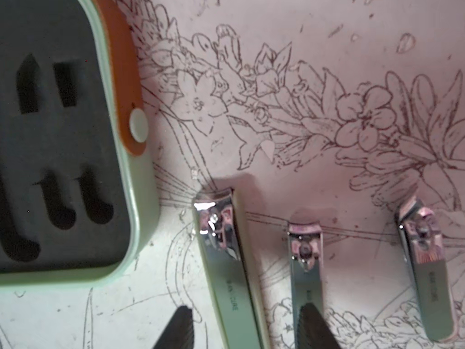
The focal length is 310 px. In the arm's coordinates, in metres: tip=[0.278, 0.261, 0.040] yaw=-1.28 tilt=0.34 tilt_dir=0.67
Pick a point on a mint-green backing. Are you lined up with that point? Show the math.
Mint-green backing: pixel (231, 283)
Where the gripper would land: (255, 278)
Offset right in the image ≈ -0.009 m
Offset up in the image ≈ 0.000 m
Image right, in the arm's axes = (cos(yaw), sin(yaw)) = (cos(-1.28), sin(-1.28)) = (0.287, -0.958)
Image up, in the arm's axes = (-sin(yaw), cos(yaw)) = (0.958, 0.287)
Move = offset right × image right + offset up × image up = -0.009 × (0.287, -0.958) + 0.000 × (0.958, 0.287) = (-0.003, 0.009) m
Target = tip + move = (0.278, 0.261) + (-0.003, 0.009) = (0.275, 0.270) m
Distance to move = √((-0.003)² + 0.009²) = 0.009 m
Lined up (within 0.02 m)? 0.009 < 0.02, so yes
